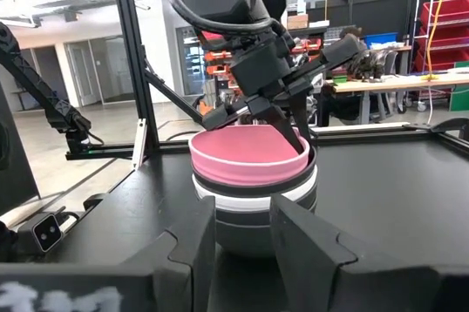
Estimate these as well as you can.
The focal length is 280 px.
How far off is the pink bowl located at (243, 155) from the hand's fingertips? Round it.
around 26 cm
